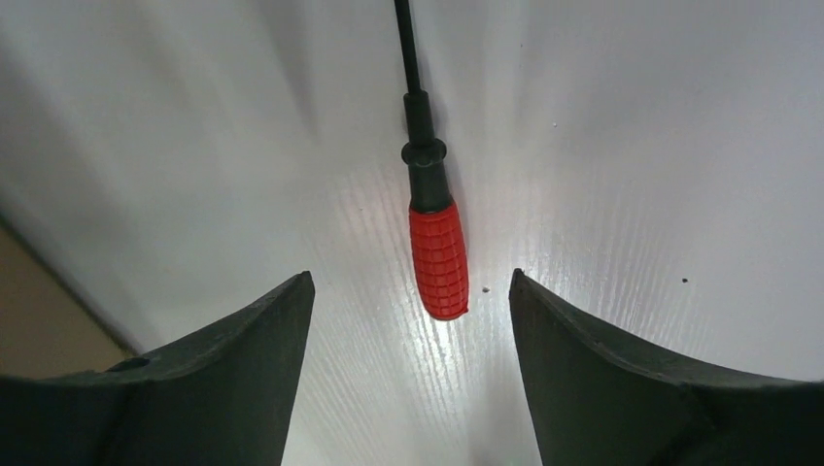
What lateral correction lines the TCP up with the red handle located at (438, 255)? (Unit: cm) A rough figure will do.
1 centimetre to the right
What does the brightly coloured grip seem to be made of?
Plastic or rubber, by the look of it
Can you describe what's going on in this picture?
A thin black tool or probe with a red textured end lies on a pale, slightly shiny surface. Two dark gripper fingers reach in from the bottom, one on either side of it. A brown object or edge shows at the lower left.
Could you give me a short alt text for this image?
Dark gripper fingers near a red-and-black handled tool
